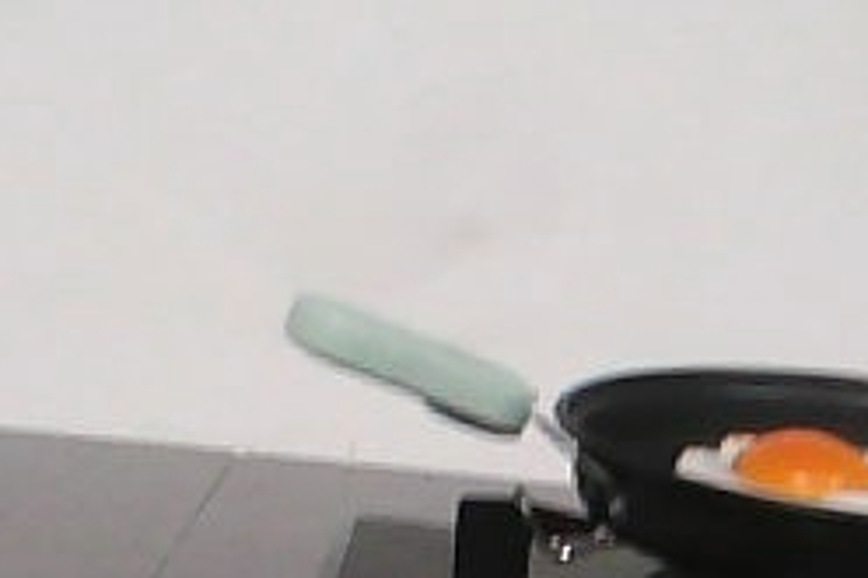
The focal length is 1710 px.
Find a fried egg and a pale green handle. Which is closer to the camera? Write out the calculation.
Fried egg: at (796, 464), depth ≈ 46.6 cm
Pale green handle: at (470, 387), depth ≈ 40.9 cm
Depths: 40.9 < 46.6
Answer: pale green handle
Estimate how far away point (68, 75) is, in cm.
70.8
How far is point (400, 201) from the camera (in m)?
0.72
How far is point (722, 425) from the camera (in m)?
0.53
